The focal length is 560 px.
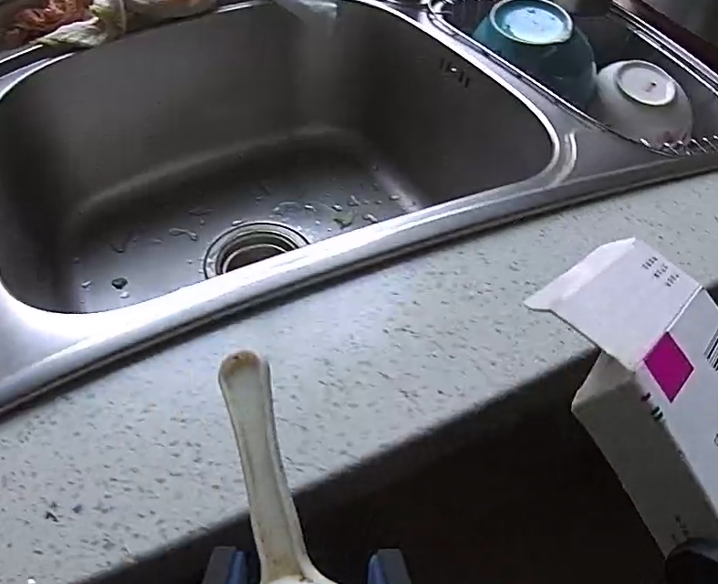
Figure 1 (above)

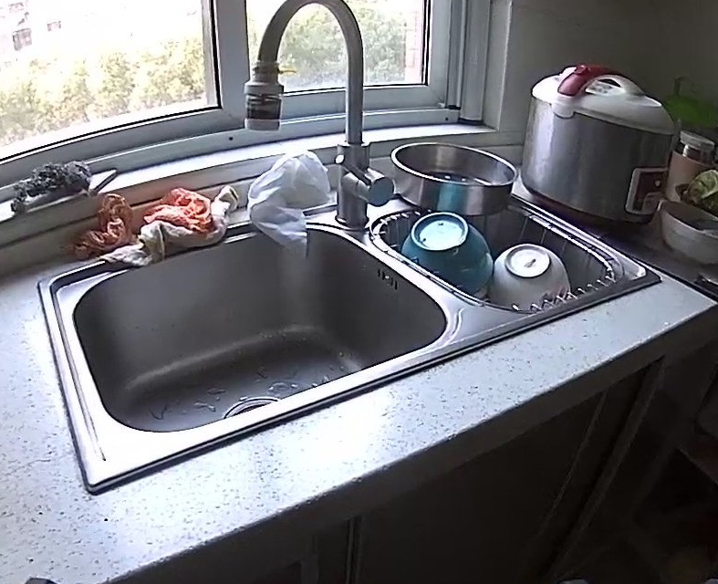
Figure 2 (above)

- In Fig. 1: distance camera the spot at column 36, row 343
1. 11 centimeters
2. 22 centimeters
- 2.
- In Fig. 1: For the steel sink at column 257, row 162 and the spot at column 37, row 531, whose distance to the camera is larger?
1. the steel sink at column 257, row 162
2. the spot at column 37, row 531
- 1.
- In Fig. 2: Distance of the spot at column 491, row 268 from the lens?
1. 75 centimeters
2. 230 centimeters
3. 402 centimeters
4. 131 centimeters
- 1.
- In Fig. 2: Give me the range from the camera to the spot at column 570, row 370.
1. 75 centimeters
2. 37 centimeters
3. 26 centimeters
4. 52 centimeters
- 4.
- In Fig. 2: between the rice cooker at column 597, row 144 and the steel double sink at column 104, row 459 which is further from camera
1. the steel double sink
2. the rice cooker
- 2.
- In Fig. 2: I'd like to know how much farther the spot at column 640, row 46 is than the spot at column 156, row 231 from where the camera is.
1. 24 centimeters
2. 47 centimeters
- 2.
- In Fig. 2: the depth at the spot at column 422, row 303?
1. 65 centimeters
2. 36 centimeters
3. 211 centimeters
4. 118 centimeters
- 1.
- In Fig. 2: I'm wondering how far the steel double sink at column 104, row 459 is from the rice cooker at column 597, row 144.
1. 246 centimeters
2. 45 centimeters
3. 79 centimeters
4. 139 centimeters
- 3.
